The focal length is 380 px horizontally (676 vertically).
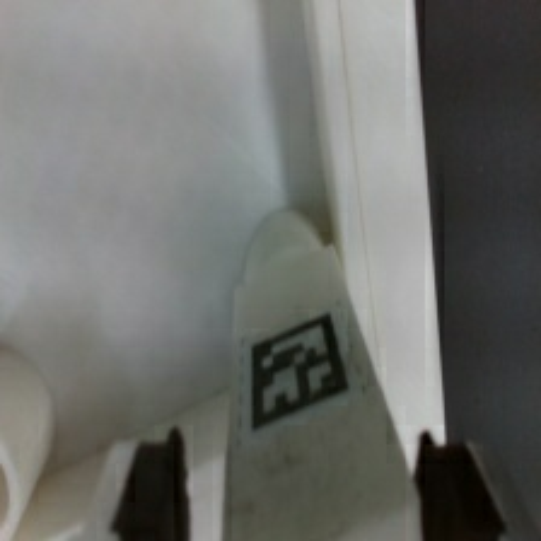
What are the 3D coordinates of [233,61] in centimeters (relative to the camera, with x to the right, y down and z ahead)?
(-1.4, -4.0, 13.2)

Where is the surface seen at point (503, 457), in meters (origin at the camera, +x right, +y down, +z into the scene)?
(0.104, 0.049, 0.174)

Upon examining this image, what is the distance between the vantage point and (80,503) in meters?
0.146

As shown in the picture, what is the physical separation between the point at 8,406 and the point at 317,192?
0.119 meters

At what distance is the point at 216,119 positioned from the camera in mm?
135

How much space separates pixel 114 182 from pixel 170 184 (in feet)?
0.064

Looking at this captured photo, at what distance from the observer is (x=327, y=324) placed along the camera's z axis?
92 mm

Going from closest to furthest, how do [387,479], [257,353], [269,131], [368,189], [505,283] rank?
1. [387,479]
2. [257,353]
3. [368,189]
4. [269,131]
5. [505,283]

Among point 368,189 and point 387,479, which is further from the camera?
point 368,189

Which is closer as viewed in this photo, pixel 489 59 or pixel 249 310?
pixel 249 310

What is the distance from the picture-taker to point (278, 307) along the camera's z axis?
10.3 cm

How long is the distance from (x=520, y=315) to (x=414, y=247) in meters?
0.072

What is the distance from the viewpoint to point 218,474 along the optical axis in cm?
13.4

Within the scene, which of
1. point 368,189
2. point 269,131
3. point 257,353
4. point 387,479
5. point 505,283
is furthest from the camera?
point 505,283

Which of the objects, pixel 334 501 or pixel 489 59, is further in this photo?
pixel 489 59

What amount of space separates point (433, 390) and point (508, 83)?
70 millimetres

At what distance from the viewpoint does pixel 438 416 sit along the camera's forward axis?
13.4 cm

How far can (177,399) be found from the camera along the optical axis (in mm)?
155

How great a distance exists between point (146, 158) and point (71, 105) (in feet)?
0.086

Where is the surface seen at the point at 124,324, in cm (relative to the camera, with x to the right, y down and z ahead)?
(-5.8, 1.3, 14.8)

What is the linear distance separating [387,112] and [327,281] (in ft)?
0.113

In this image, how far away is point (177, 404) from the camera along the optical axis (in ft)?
0.510

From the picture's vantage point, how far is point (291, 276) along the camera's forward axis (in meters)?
0.110
